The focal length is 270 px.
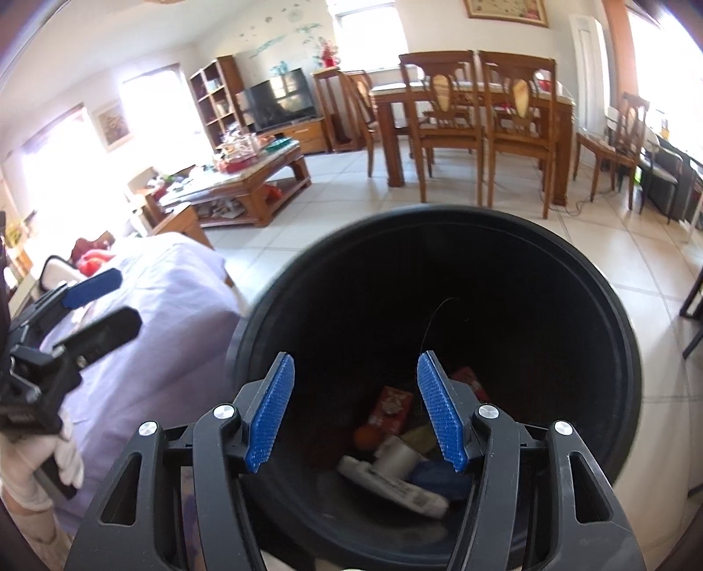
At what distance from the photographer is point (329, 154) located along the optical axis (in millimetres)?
2892

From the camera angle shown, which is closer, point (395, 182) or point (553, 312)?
point (553, 312)

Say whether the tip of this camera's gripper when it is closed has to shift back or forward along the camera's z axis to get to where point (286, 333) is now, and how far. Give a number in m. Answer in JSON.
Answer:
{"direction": "forward", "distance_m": 0.074}

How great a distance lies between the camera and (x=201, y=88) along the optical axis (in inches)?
109.97

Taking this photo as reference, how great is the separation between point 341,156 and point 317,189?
85.3cm

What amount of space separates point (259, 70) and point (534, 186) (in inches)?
148.36

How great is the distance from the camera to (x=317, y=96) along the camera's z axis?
2649 millimetres

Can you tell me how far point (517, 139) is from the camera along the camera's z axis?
3.872 feet

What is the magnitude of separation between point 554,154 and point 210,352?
5.806ft

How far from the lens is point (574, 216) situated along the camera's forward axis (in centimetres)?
128.1

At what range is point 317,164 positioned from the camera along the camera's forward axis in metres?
2.69

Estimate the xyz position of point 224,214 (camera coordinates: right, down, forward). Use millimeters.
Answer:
(-1099, -688, 2088)

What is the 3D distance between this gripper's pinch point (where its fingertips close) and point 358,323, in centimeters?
14.0

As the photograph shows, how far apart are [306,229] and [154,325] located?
155.4 cm

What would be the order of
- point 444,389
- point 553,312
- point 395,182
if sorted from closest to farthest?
point 444,389, point 553,312, point 395,182

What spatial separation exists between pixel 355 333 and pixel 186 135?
178.83 inches

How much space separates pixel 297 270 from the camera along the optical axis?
221 mm

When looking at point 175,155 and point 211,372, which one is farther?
point 175,155

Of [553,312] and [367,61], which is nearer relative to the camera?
[553,312]

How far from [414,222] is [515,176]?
6.967 ft

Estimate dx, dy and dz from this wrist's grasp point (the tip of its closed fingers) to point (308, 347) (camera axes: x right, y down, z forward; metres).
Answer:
(-0.039, 0.009, 0.098)

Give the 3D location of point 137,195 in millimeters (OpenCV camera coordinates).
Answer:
(-2659, -1222, 2411)

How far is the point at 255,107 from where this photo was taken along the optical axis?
2.95 meters

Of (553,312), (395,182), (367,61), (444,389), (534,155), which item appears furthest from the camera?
(367,61)

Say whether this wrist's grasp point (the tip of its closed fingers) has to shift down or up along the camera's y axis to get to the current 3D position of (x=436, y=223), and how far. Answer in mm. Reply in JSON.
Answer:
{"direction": "up", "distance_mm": 100}

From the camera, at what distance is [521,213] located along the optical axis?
1375mm

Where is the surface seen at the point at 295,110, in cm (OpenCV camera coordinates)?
(-73.5, -235.9, 284.6)
